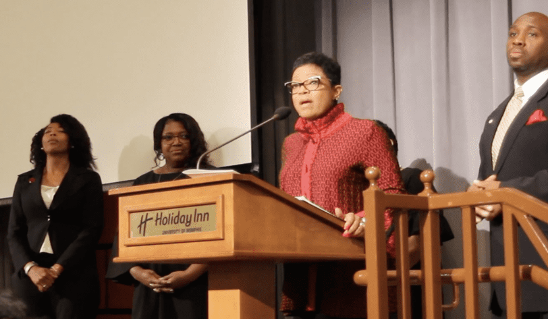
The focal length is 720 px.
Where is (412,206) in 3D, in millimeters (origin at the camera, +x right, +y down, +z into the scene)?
(314, 108, 1649)

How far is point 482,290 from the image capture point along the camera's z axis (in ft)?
10.0

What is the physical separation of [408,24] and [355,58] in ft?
1.01

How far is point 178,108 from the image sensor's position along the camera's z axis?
147 inches

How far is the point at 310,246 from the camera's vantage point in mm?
1798

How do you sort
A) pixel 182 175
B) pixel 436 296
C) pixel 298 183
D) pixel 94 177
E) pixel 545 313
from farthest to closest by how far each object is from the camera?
1. pixel 94 177
2. pixel 182 175
3. pixel 298 183
4. pixel 545 313
5. pixel 436 296

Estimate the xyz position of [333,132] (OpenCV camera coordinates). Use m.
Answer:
(0.19, -0.09, 2.31)

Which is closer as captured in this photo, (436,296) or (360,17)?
(436,296)

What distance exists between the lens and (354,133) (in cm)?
226

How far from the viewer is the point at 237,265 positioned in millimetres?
1756

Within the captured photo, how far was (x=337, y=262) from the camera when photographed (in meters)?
2.24

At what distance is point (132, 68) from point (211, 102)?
0.62m

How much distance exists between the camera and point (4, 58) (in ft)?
15.1

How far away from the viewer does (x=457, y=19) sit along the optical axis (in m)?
3.23

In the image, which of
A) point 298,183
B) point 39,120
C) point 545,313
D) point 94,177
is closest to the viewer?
point 545,313

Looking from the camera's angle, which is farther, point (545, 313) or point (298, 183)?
point (298, 183)

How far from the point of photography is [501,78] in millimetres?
3065

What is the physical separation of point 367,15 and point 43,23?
2093 mm

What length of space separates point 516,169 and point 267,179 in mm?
1782

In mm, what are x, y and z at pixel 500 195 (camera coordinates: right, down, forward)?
(487, 77, 1563)

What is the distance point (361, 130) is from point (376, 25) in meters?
1.35

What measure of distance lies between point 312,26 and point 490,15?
93 centimetres

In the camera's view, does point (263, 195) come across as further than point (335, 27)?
No
